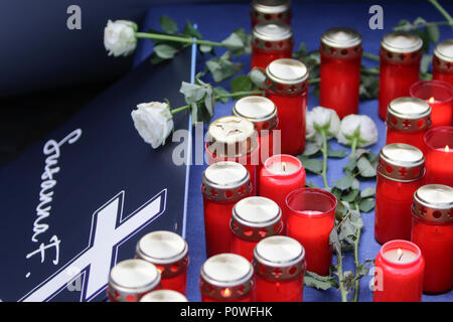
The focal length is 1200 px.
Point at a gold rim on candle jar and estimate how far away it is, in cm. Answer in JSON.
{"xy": [279, 258], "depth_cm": 139.1}
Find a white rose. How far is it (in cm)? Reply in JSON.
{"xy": [153, 122], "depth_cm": 166.8}
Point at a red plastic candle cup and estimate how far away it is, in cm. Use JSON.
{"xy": [397, 190], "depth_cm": 155.9}
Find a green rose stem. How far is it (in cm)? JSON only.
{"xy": [220, 97], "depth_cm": 181.3}
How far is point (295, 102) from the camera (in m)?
1.723
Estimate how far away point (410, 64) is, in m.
1.813
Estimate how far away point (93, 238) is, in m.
1.619
